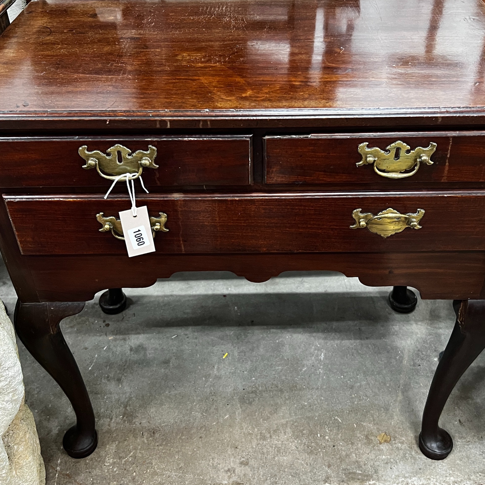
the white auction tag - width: 3.6 cm.
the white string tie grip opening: 5.1 cm.
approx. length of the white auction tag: 5.9 cm.
